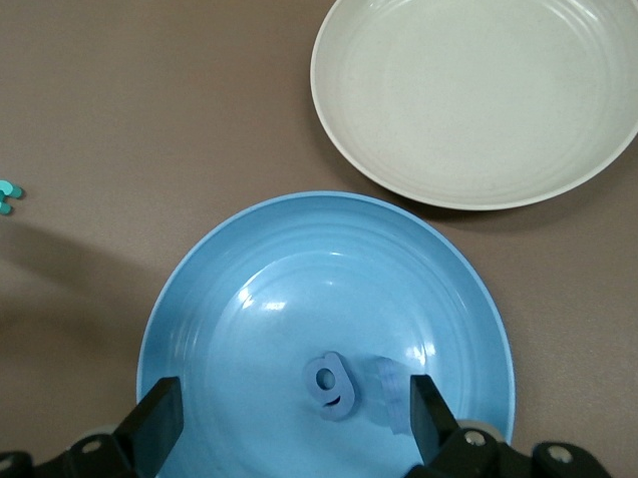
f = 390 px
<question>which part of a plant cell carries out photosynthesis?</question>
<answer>the chloroplast</answer>
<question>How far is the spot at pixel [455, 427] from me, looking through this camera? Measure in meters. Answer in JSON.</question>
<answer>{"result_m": 0.11}</answer>
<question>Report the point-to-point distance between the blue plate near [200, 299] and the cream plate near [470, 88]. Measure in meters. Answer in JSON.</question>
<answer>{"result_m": 0.22}</answer>
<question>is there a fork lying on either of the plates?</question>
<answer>no, there isn't</answer>
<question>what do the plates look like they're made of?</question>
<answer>plastic, it seems</answer>
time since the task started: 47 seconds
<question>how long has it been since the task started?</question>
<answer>47 seconds</answer>
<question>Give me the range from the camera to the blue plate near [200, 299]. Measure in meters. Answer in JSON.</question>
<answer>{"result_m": 0.23}</answer>
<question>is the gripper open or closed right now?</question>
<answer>the gripper is open, with a wide gap between its fingers.</answer>
